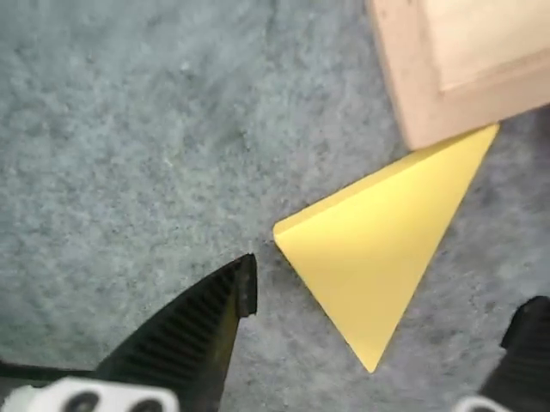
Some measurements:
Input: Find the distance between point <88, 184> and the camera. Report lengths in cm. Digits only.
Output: 12.0
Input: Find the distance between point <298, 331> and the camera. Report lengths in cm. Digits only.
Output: 14.5
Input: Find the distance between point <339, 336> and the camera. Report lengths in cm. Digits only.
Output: 14.6
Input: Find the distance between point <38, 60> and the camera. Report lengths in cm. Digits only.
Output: 10.4
